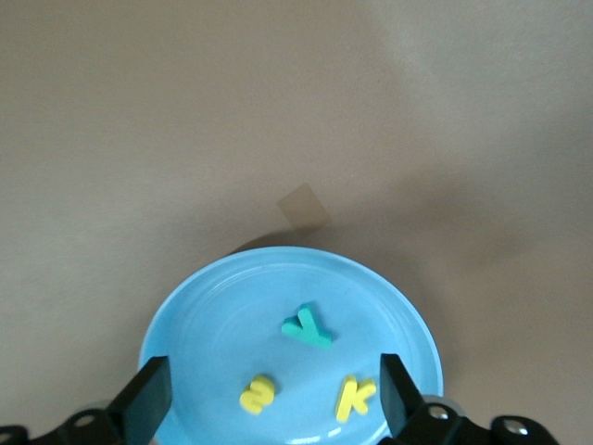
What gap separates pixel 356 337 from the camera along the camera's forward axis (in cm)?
24.3

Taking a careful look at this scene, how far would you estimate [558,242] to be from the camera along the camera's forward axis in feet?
0.749

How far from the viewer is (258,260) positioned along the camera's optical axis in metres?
0.226

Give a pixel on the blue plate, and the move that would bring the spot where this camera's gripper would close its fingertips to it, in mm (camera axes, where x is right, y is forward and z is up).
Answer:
[185,316], offset (-65, 74, 2)

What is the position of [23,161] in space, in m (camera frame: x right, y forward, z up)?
(-0.186, 0.239, 0.044)

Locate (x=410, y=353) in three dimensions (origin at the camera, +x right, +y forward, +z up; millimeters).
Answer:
(74, 238, -85)

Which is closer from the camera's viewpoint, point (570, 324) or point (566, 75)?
point (566, 75)

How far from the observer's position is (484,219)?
228 mm

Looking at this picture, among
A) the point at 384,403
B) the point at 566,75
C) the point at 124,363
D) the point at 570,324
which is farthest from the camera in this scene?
the point at 124,363

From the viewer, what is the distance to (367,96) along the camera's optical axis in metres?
0.218

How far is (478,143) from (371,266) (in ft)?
0.334

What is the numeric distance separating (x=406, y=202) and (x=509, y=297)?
0.095m

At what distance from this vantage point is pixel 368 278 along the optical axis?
22.0 centimetres

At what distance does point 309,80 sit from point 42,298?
24.3 cm

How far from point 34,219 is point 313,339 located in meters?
0.210

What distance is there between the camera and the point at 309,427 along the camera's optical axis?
0.847ft

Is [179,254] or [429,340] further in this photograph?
[179,254]

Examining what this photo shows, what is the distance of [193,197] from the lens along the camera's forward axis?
237 mm
